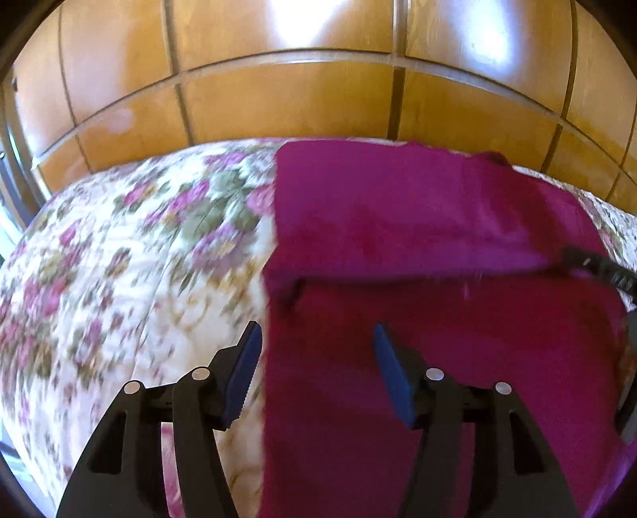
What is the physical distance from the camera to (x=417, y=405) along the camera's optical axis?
0.064 m

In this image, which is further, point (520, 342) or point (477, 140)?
point (477, 140)

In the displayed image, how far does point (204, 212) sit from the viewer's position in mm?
230

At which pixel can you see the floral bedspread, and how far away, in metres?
(120, 259), 0.194 metres

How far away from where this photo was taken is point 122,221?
0.757ft

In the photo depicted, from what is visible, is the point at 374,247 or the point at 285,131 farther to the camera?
the point at 285,131

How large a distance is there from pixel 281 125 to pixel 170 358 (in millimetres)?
407

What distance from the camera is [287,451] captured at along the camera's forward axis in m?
0.098

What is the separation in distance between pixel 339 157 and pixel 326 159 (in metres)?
0.013

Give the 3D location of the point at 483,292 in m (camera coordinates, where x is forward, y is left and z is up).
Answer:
(0.144, -0.117, -0.018)

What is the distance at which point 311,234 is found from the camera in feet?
0.571

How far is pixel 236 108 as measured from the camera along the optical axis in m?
0.362

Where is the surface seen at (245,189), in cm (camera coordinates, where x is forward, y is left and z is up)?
(24.7, 7.9, 8.3)

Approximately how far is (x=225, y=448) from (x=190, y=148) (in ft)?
1.484

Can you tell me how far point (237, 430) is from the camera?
109mm

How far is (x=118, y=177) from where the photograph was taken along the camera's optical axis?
32.4 cm

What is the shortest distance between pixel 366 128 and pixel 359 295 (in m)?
0.356

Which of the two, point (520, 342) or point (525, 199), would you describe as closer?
point (520, 342)

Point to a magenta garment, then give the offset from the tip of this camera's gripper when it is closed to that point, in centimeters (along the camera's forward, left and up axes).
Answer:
(418,223), offset (3.6, -7.3, 6.6)
